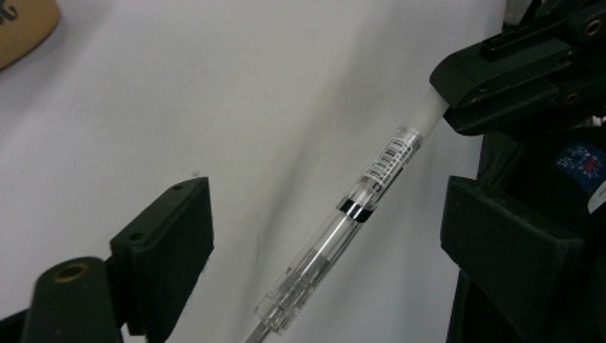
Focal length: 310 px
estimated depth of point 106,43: 192 mm
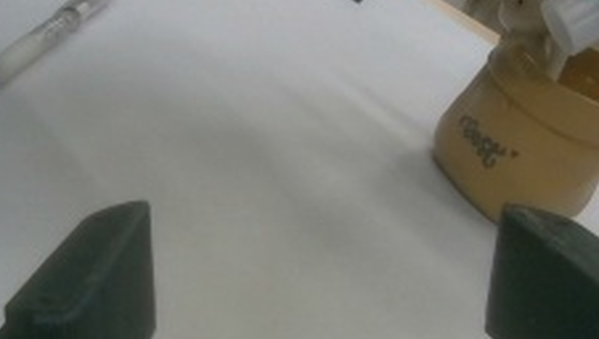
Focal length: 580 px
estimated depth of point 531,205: 281 mm
